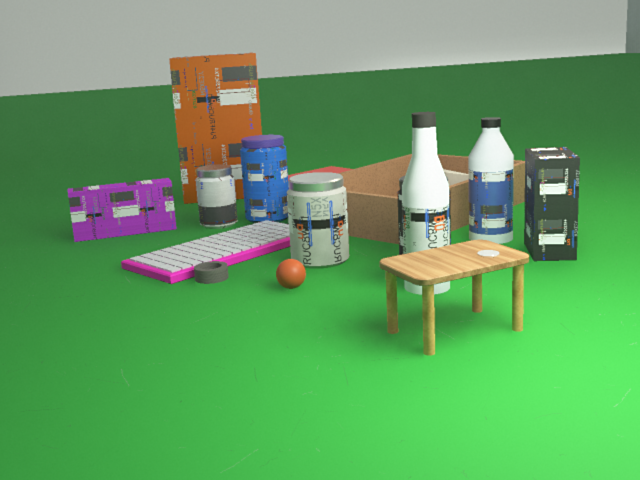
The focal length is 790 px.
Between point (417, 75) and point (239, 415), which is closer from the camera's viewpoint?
point (239, 415)

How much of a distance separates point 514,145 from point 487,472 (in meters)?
1.65

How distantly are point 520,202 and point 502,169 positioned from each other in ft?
1.00

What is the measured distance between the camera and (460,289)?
104.1 cm

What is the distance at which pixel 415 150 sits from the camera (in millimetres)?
1000

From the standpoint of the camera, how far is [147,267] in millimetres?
1171

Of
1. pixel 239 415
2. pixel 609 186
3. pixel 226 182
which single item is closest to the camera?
pixel 239 415

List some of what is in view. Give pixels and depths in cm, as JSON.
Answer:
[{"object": "jar", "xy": [264, 178], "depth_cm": 142.6}, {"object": "keyboard", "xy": [211, 250], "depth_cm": 123.3}]

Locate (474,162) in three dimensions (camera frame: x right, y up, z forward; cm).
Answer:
(23.8, 11.9, 122.2)

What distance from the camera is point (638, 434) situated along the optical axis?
2.175 feet

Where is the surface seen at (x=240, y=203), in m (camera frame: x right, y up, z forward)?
(-0.164, 0.075, 1.635)

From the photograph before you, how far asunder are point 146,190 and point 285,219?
0.844ft

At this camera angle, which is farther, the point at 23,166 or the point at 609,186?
the point at 23,166

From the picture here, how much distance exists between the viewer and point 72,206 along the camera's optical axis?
1383 mm

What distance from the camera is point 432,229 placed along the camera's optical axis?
1.01 m

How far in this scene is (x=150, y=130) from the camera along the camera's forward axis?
2.98m

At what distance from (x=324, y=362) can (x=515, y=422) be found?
0.733 feet

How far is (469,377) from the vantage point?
2.577 feet
